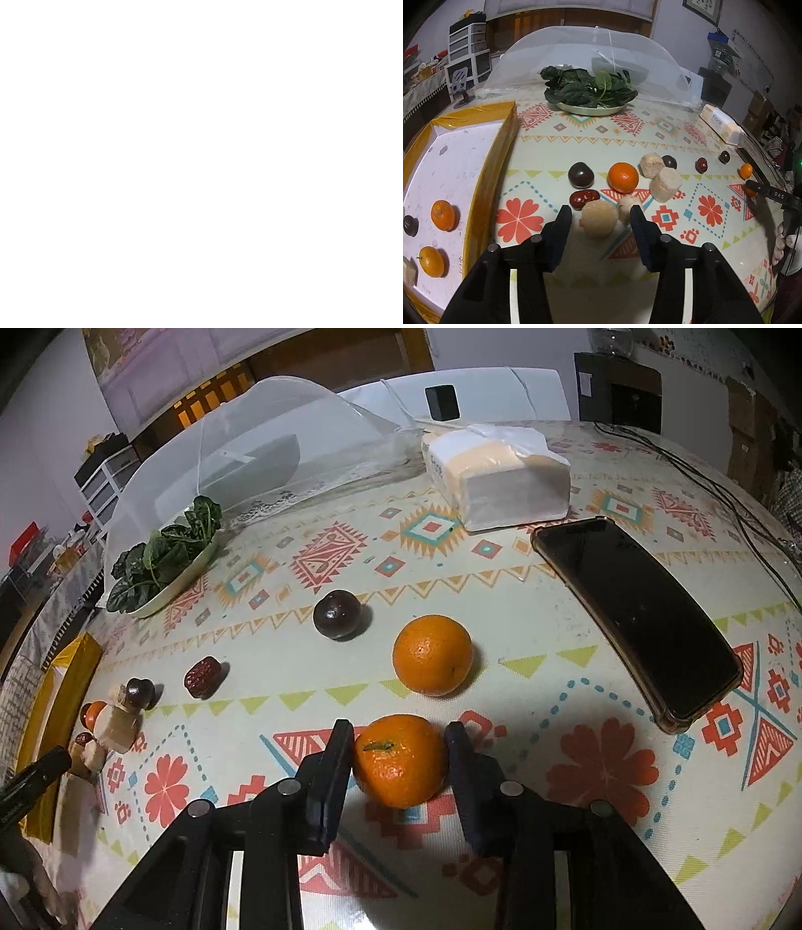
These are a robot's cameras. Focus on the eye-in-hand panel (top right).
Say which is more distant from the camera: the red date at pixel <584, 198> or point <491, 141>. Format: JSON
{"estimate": "point <491, 141>"}

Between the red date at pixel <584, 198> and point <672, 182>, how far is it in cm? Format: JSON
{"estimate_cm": 9.7}

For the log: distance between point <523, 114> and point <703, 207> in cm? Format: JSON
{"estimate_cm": 35.1}

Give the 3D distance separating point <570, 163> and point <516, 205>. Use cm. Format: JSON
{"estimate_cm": 8.5}

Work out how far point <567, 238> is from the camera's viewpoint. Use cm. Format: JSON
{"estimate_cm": 13.2}

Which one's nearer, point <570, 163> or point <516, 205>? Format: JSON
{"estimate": "point <516, 205>"}

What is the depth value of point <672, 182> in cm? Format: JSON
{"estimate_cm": 15.8}

